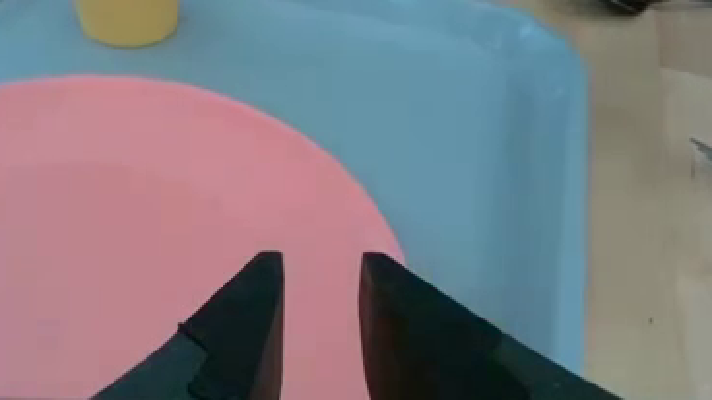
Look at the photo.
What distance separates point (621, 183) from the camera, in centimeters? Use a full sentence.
Point (621, 183) appears at a camera distance of 30.8 cm.
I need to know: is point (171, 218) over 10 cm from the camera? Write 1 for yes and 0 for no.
1
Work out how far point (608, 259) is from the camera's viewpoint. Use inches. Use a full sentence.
The camera is separated from point (608, 259) by 10.7 in.
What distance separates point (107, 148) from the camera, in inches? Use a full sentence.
The camera sees point (107, 148) at a depth of 10.6 in.
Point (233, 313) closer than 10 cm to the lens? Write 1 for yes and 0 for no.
1
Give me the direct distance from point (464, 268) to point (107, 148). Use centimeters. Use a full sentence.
The straight-line distance between point (464, 268) and point (107, 148) is 16.0 cm.
